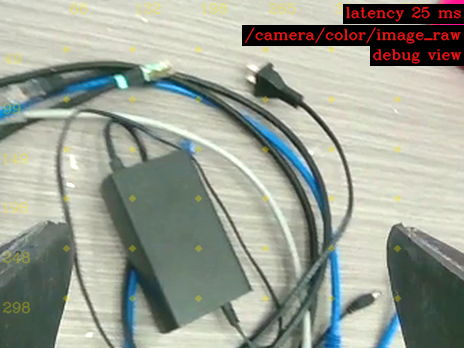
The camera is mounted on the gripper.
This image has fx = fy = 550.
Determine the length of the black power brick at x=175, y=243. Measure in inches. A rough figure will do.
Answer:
4
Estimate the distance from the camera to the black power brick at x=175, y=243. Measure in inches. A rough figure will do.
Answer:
13
